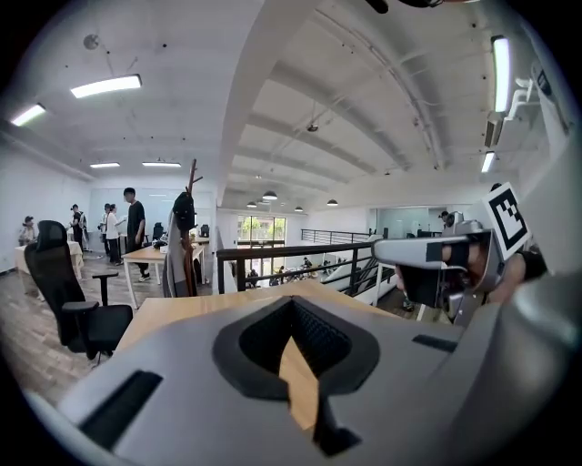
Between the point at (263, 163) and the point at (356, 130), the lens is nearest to the point at (356, 130).
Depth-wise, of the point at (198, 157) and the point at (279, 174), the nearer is the point at (198, 157).
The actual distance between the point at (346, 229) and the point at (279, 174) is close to 13.0 feet.
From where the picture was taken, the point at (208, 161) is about 14.3 feet away.
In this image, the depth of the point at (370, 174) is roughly 16.6 feet.
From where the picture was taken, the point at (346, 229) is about 20.0 feet away.
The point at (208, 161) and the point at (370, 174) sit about 21.3 feet from each other.
